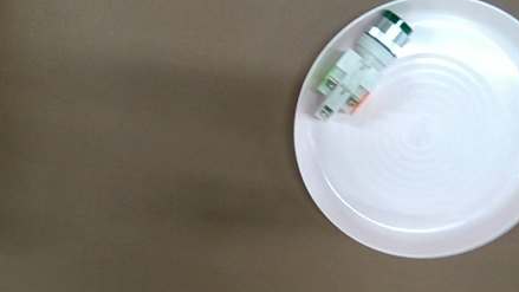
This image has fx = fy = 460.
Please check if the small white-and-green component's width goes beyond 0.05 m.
no

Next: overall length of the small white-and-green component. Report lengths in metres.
0.082 m

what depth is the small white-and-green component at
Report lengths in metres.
0.298 m

